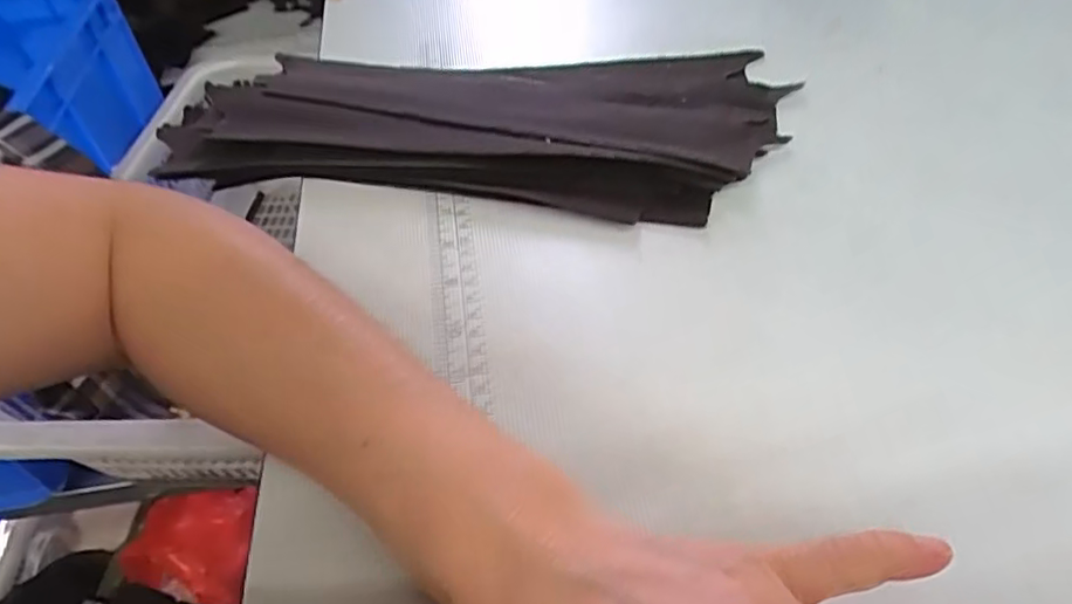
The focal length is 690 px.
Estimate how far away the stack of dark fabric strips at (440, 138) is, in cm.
39.2
